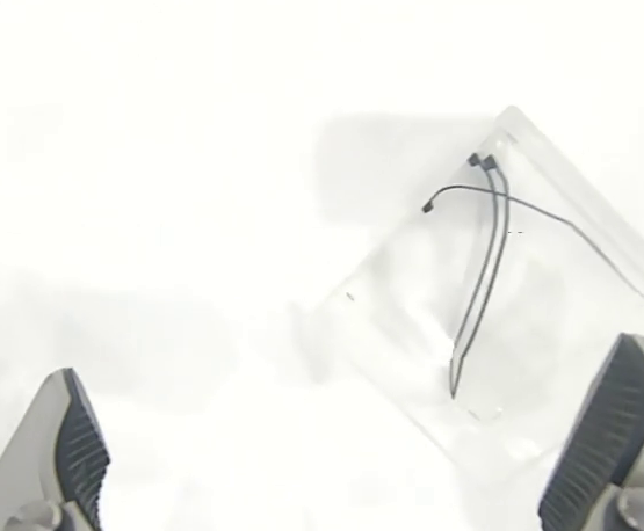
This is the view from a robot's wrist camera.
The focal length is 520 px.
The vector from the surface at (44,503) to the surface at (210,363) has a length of 159 mm.
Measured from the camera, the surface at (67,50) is 223 mm away.
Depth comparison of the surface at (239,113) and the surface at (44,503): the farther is the surface at (239,113).
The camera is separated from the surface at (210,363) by 238 mm.
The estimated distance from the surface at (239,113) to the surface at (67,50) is 76 mm.
